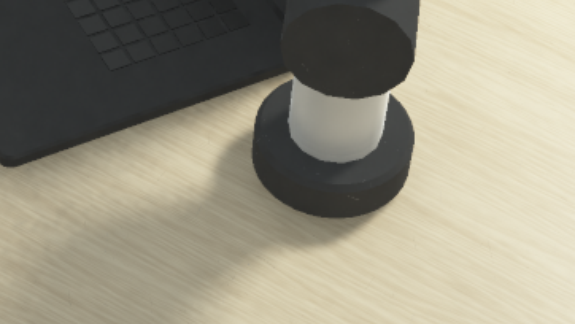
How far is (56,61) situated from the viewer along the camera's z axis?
4.414 ft

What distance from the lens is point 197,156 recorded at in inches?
51.73

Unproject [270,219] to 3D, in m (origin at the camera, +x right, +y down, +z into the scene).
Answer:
(-0.011, 0.039, 1.282)

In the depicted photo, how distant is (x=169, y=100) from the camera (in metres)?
1.329

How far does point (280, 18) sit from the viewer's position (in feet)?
4.558

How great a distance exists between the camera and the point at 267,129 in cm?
128.8

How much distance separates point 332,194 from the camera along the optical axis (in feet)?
4.144

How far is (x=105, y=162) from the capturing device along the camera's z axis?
4.277ft

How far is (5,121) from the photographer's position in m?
1.305

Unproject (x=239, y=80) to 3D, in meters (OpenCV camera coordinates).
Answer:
(-0.034, -0.058, 1.349)

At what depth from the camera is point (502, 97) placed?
1.373 m
